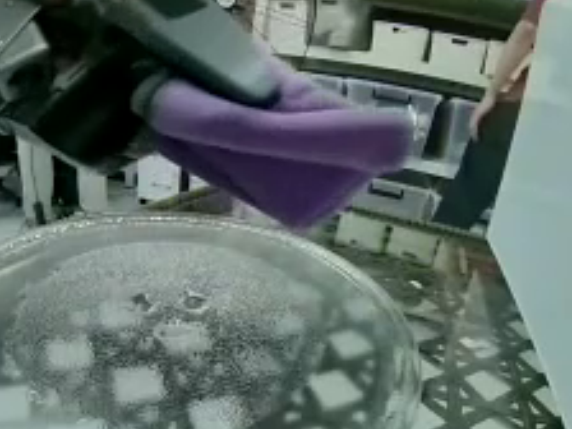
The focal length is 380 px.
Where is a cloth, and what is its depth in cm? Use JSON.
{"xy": [297, 157], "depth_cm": 16.4}
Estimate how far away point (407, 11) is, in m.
1.901
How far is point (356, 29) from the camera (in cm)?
155.1
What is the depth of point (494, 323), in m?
0.273
